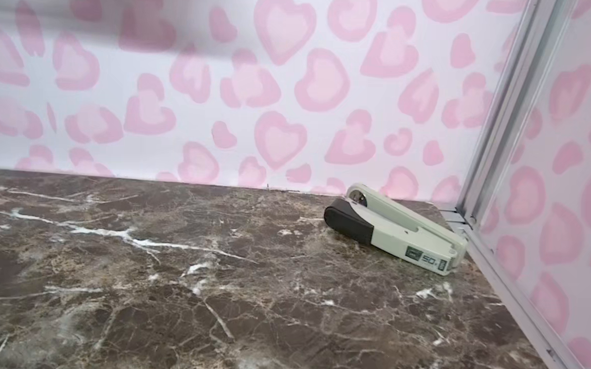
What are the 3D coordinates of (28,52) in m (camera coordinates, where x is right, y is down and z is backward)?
(-0.330, -0.149, -0.445)

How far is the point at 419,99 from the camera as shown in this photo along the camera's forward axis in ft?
1.551

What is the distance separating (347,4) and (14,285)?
43.5 centimetres

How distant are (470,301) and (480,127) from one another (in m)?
0.266

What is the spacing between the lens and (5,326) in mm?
243

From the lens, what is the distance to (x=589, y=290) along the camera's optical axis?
329 mm

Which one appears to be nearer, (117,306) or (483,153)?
(117,306)

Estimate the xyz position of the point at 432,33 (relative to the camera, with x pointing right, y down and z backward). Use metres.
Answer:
(0.169, -0.170, -0.445)

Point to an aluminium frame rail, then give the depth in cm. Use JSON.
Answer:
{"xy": [521, 84], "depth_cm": 43.8}

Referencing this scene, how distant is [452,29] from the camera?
0.444 metres

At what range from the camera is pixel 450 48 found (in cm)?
45.2

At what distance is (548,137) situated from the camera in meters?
0.413

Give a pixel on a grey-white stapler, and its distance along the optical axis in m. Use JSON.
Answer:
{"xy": [399, 234], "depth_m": 0.355}

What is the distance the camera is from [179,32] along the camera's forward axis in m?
0.440

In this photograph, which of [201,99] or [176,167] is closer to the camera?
[201,99]

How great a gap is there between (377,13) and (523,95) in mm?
209

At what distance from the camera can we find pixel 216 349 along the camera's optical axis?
0.793 feet

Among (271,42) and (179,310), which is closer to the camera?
(179,310)

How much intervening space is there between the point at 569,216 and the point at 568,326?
0.110 m
